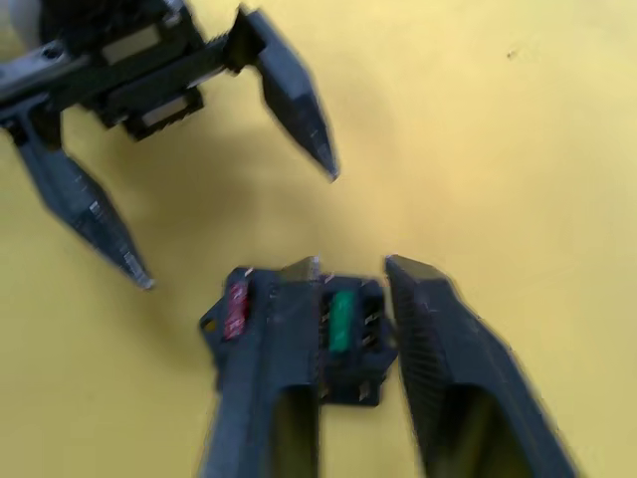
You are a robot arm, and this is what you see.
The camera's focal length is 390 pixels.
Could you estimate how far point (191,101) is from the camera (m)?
0.158m.

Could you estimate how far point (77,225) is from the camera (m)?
0.118m.

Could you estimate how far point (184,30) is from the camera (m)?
0.137m.

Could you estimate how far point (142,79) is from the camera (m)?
0.140m.

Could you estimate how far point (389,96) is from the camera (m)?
0.212m.

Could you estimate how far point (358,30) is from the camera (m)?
0.231m.

